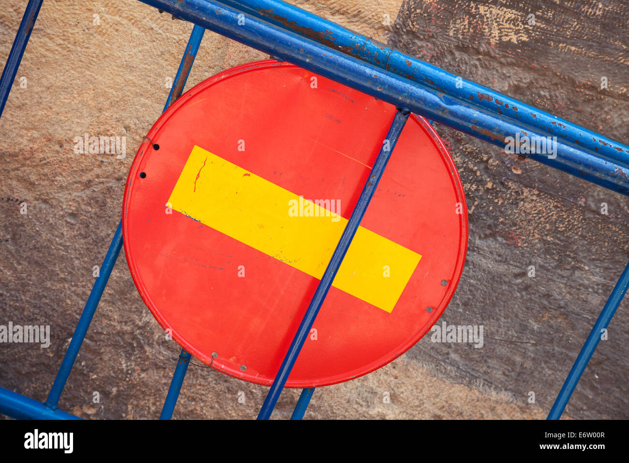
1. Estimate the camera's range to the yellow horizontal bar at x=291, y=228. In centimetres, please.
84.5 centimetres
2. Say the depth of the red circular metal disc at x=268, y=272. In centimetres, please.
85.8 centimetres
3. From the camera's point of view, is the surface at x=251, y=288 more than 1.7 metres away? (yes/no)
no
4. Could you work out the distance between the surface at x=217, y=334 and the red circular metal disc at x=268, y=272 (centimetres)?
14.8 centimetres
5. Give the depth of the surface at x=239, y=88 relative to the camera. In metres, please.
0.826 metres
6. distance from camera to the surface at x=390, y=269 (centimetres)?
86.1 centimetres
